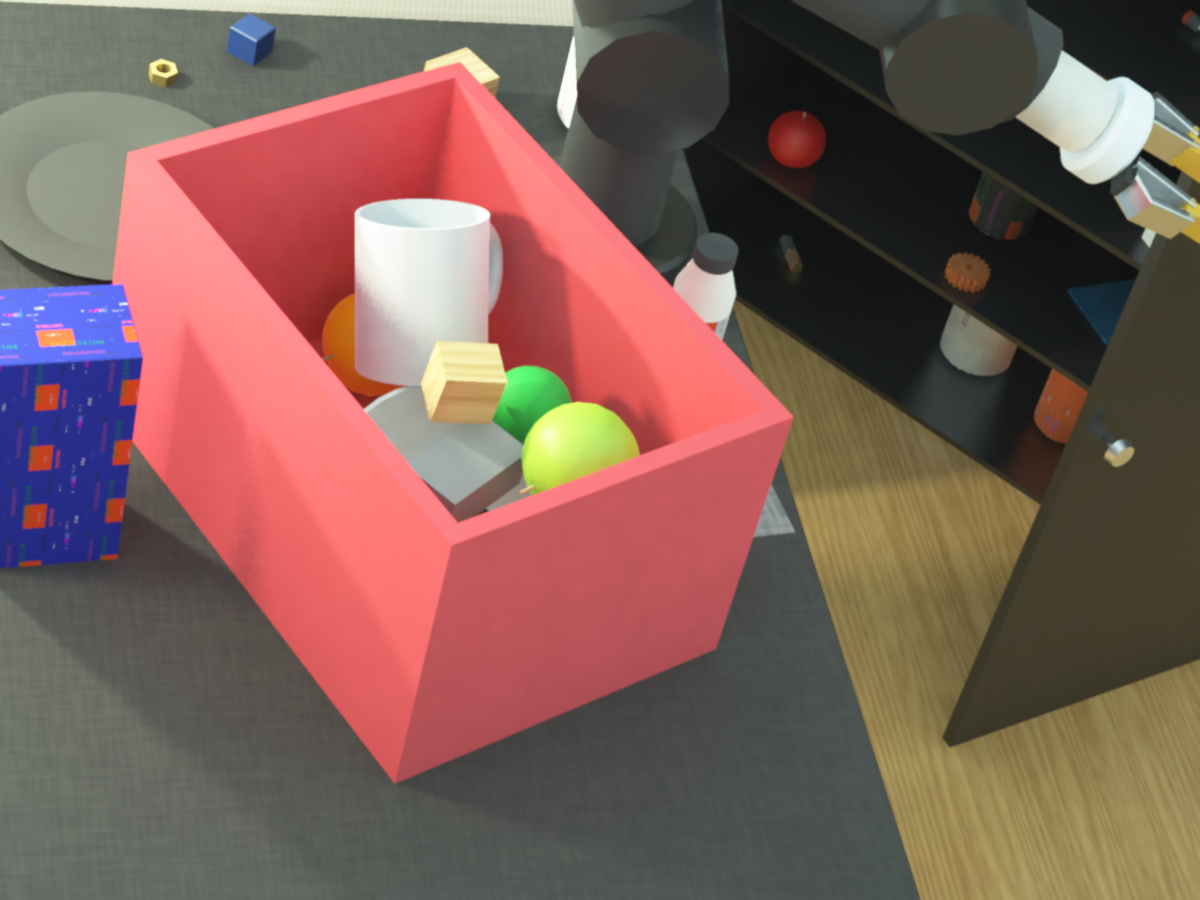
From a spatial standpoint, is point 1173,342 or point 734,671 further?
point 1173,342

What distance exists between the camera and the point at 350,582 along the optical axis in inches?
75.40

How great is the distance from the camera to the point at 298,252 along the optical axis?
7.021ft

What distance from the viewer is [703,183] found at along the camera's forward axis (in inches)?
138.58

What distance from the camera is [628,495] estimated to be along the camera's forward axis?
1.879 m

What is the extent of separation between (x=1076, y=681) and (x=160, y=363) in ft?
4.432

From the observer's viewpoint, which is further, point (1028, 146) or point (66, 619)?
point (1028, 146)

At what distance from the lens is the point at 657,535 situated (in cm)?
193.4

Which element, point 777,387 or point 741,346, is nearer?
point 741,346

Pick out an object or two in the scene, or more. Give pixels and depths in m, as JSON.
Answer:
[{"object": "nut", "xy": [163, 73], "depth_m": 2.389}]

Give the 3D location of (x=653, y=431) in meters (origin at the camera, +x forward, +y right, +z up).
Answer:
(2.044, 0.035, 0.012)

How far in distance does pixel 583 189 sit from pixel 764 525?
0.294m

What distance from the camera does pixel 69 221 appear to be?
2.256 metres

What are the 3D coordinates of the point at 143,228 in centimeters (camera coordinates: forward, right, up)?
(200.4, -29.6, 14.3)

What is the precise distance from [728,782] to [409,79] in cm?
52.2

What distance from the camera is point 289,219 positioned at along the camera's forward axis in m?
2.110

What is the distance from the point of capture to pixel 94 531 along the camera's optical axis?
6.596 feet

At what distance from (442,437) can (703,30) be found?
35.2 centimetres
